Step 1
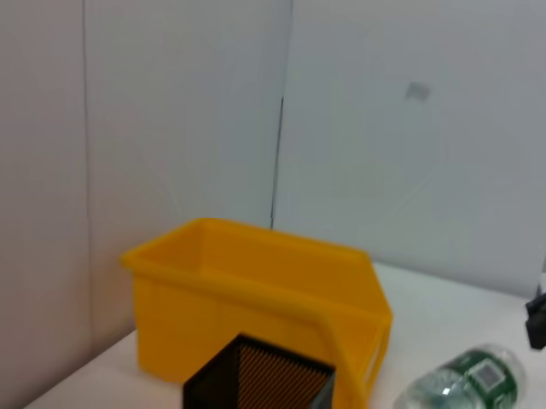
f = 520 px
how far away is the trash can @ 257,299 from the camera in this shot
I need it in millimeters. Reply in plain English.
About 401 millimeters from the camera.
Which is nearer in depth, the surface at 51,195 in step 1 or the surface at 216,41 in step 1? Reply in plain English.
The surface at 51,195 in step 1 is nearer the lens.
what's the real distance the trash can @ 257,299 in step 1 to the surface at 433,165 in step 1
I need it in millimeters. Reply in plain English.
Approximately 438 millimeters.
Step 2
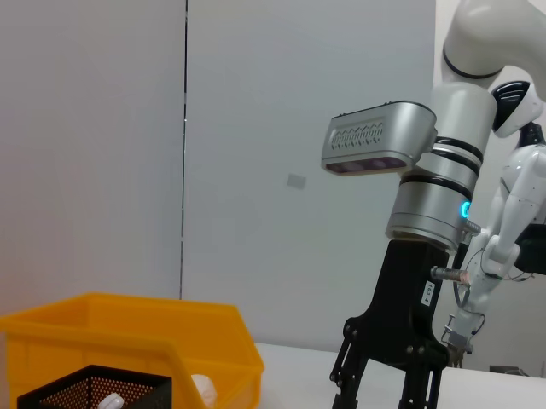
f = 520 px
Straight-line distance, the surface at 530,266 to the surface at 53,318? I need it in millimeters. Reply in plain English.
approx 1712 millimeters
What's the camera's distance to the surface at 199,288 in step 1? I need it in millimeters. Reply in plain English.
Depth: 423 millimeters.
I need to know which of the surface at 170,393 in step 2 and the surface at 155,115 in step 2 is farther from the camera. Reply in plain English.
The surface at 155,115 in step 2 is the farther one.
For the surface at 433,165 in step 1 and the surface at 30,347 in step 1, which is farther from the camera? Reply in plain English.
Looks like the surface at 433,165 in step 1.
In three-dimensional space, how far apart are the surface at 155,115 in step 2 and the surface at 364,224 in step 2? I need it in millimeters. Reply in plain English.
Looks like 363 millimeters.
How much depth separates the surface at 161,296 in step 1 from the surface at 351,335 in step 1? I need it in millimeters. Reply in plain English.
Depth difference is 68 millimeters.
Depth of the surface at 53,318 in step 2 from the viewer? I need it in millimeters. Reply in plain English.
Roughly 541 millimeters from the viewpoint.
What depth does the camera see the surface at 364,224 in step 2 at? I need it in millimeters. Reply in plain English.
I'd estimate 801 millimeters.
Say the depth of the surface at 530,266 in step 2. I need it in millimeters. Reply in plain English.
Close to 1820 millimeters.
